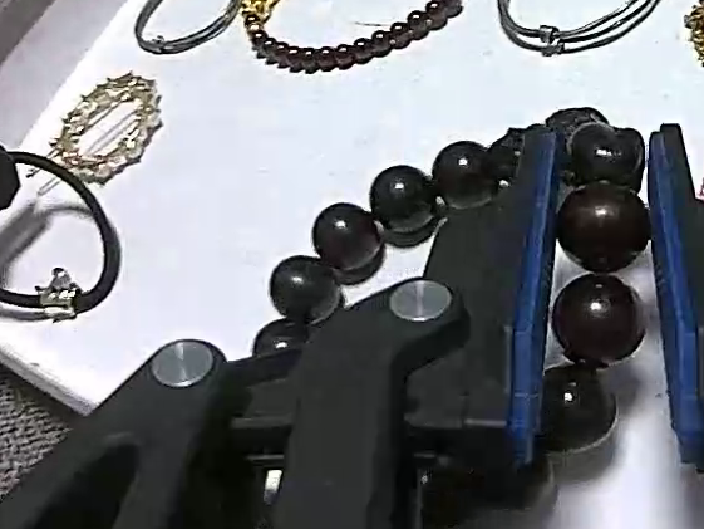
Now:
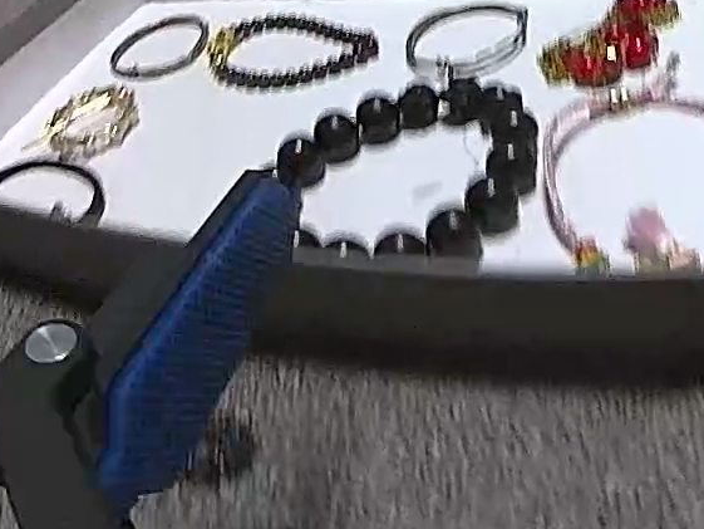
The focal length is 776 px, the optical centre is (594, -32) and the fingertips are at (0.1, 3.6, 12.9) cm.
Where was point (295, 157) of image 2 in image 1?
[339, 235]
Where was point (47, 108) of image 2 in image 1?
[63, 105]
